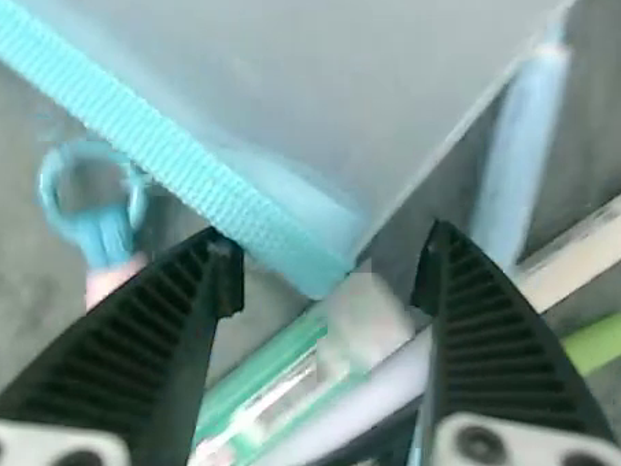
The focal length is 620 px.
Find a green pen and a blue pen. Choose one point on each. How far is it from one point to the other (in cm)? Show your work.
Green pen: pixel (598, 339), depth ≈ 15.8 cm
Blue pen: pixel (524, 141), depth ≈ 14.4 cm
Offset in the image plane ≈ 5.6 cm
Depth offset = 15.8 - 14.4 = 1.4 cm
Total distance = √(offset in the image plane² + depth offset²) = √(5.6² + 1.4²) = 5.8 cm
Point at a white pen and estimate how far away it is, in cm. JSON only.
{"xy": [613, 224], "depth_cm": 15.1}
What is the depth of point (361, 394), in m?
0.149
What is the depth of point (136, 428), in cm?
8.1
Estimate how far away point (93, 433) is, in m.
0.075
